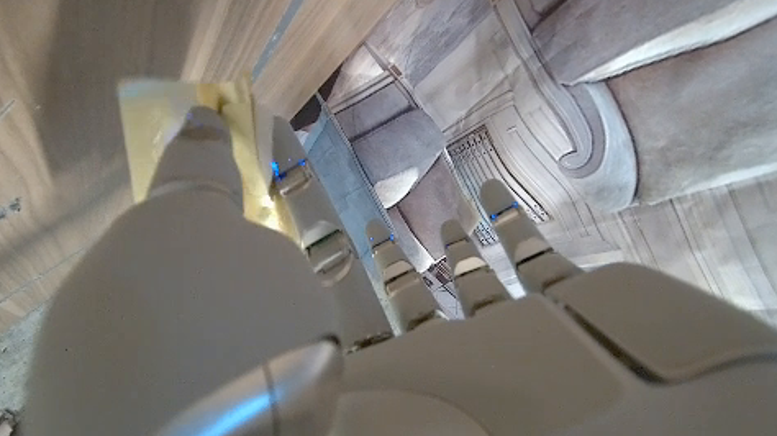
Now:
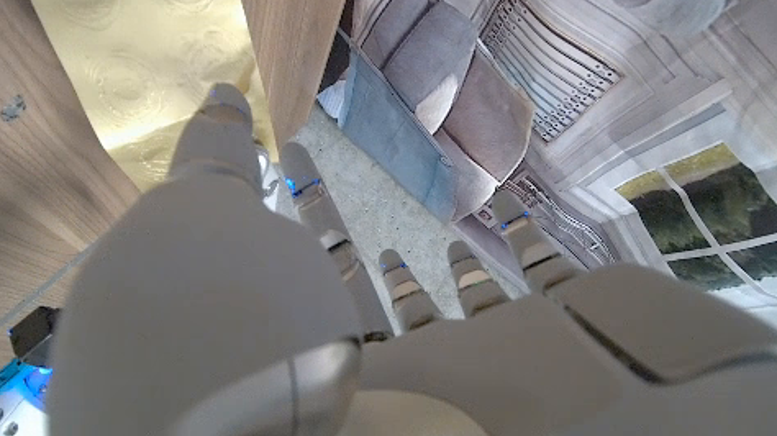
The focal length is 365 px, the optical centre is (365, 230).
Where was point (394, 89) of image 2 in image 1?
[359, 161]
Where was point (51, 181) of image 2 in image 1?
[3, 255]
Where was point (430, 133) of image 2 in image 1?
[383, 207]
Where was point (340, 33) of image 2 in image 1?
[317, 95]
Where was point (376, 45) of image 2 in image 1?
[351, 120]
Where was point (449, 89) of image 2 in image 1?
[410, 177]
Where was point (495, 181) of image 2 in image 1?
[432, 259]
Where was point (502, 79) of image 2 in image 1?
[457, 185]
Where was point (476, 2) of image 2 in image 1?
[450, 122]
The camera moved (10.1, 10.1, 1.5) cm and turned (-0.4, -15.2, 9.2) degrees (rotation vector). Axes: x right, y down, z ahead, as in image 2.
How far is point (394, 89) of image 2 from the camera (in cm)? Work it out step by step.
Match in image 1: (359, 161)
Lens distortion: small, but non-square pixels can throw off triangulation
Estimated depth ≈ 68.9 cm
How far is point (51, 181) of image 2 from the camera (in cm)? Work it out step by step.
Match in image 1: (3, 255)
Lens distortion: small
With the camera's turn undone = (3, 255) rotated by (0.4, 15.2, -9.2) degrees = (164, 288)
Disparity in x = 164 - 51 = 113 px
Pixels from centre = 164 - 365 = -201 px
Depth = (focal length * move right - pixels from centre * move ahead) / disparity = (365 * 10.1 - (-201) * 1.5) / 113 = (3686.5 - (-301.5)) / 113 = 3988 / 113 = 35.3 cm
